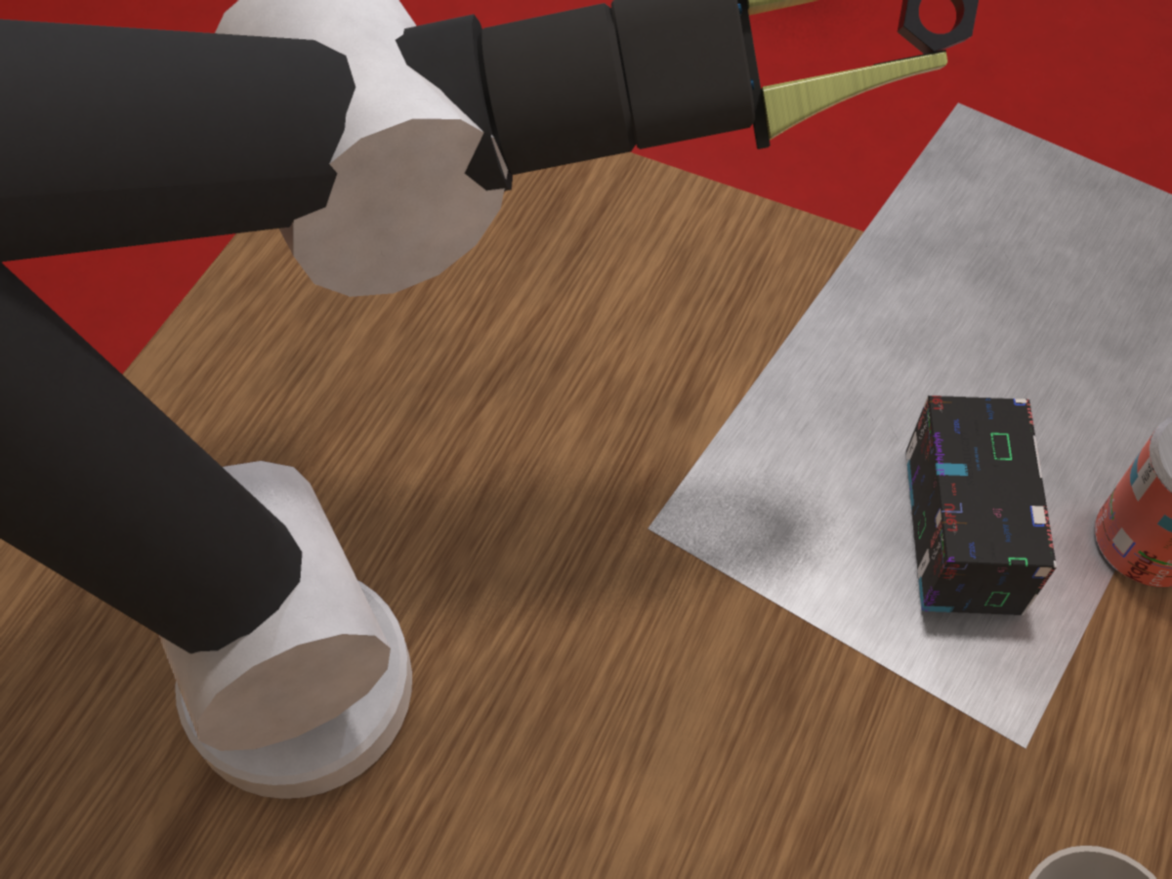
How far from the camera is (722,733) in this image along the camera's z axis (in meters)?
0.81

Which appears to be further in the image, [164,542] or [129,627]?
[129,627]

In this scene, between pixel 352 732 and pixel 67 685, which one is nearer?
pixel 352 732

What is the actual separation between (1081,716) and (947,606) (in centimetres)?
10.5

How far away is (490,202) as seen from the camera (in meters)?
0.63

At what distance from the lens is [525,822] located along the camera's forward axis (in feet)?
2.56

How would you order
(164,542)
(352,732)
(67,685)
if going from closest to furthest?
1. (164,542)
2. (352,732)
3. (67,685)

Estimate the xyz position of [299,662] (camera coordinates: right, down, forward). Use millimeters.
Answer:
(-148, 115, 664)

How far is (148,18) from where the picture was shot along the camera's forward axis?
254.4cm

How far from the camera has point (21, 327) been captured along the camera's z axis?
45.5 centimetres

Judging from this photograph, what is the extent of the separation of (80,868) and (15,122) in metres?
0.52

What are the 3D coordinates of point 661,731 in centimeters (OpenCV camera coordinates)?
(4.8, 18.4, 81.2)

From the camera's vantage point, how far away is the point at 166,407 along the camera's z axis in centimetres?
94.2

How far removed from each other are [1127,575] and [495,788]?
1.447ft

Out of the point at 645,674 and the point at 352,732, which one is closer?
the point at 352,732

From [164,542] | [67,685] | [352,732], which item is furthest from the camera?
[67,685]

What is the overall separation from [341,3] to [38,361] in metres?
0.24

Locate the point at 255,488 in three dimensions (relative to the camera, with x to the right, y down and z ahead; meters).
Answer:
(-0.181, 0.027, 0.703)

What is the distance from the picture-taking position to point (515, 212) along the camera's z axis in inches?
41.03

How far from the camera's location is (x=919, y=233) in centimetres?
102.9

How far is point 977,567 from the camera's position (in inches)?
31.39

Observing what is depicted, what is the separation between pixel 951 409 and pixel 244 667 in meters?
0.48

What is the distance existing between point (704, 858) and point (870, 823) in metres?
0.10
